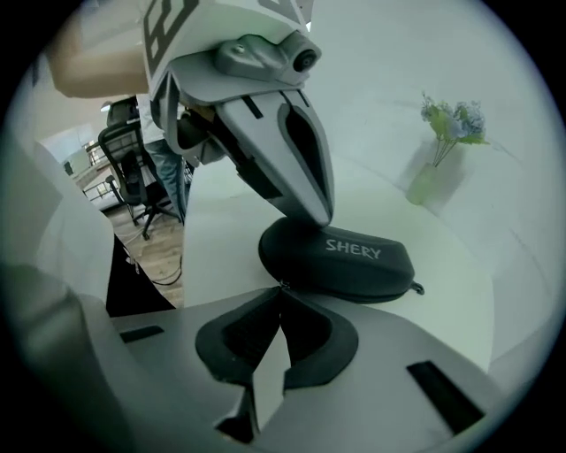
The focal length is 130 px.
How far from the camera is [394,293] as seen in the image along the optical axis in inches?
4.05

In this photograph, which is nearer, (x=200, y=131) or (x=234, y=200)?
(x=200, y=131)

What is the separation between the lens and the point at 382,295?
10.4 centimetres

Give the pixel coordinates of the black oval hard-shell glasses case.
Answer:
(340, 261)

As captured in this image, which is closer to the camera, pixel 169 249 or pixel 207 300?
pixel 207 300

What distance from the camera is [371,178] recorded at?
15.59 inches

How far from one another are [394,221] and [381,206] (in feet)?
0.169

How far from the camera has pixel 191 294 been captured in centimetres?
10.7

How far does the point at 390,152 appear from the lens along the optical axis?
0.364 meters

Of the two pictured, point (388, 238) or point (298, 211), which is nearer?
point (298, 211)

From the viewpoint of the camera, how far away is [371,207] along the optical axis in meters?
0.259

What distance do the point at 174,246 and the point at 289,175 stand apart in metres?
1.206

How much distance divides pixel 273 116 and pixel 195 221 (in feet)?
0.592

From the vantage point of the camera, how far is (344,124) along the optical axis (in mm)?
494

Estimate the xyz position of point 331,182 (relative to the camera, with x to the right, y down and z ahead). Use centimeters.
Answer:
(4.0, -3.3, 10.4)

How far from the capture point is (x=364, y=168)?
471mm

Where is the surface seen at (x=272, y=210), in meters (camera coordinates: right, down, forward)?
(-0.016, -0.021, 0.211)

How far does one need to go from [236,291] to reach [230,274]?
0.78 inches
